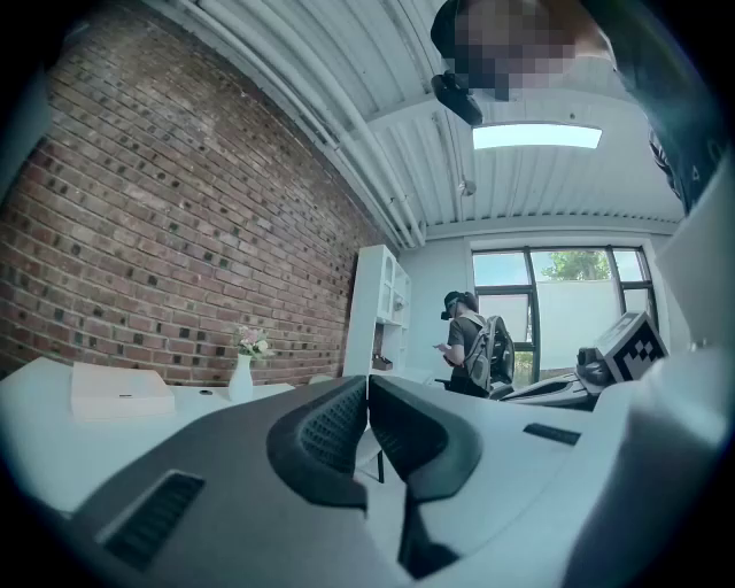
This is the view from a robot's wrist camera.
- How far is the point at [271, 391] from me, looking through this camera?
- I'd estimate 0.802m.
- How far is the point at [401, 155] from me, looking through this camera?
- I'd estimate 1.622m.
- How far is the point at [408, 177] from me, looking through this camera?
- I'd estimate 1.885m.
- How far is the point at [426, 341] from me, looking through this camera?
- I'd estimate 2.292m.
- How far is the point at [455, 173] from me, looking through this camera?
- I'd estimate 1.698m.
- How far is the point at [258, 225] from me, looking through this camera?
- I'd estimate 0.878m.
